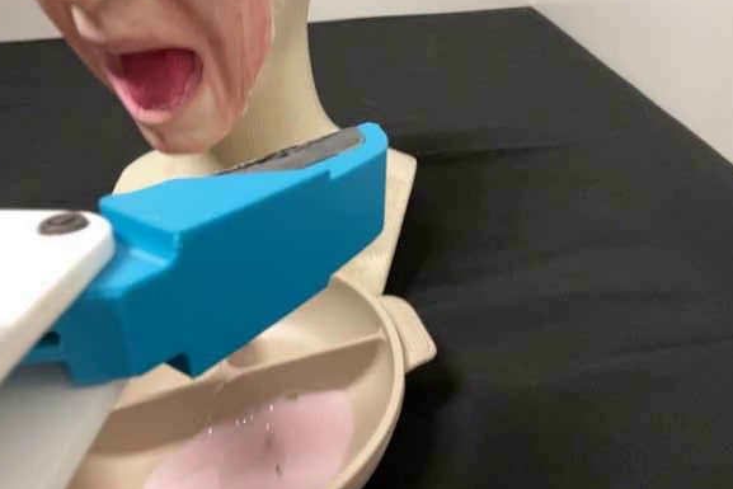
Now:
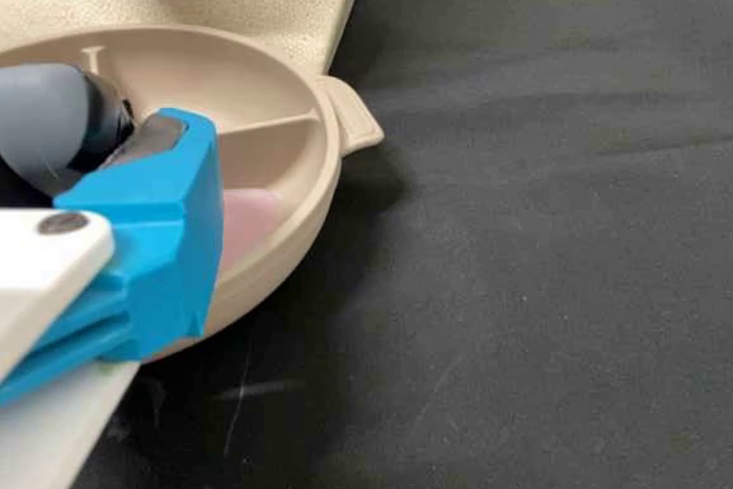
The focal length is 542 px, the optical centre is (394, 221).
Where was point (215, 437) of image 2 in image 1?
out of view
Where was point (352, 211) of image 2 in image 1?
[412, 408]
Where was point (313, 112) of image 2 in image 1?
[380, 332]
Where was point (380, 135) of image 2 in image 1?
[434, 351]
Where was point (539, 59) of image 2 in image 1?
[561, 257]
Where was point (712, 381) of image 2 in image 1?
out of view
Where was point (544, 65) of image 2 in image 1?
[566, 263]
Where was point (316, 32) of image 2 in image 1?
[381, 254]
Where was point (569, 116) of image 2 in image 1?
[589, 314]
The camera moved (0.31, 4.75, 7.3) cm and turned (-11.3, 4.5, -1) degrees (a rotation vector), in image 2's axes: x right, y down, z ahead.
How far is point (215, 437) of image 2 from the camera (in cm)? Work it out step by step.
In image 1: out of view, so can't triangulate
Depth by eye: about 17.7 cm
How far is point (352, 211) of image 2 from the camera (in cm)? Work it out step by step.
In image 1: (412, 408)
Lens distortion: small
Without the rotation = (412, 408) rotated by (11.3, -4.5, 1) degrees = (367, 295)
Shift in y = 295 - 211 = 84 px
Pixels from centre = 295 - 221 = 74 px
Depth = (focal length * move down - pixels from centre * move ahead) / shift = (542 * 4.75 - 74 * 7.3) / 84 = (2574.5 - 540.2) / 84 = 2034.3 / 84 = 24.2 cm
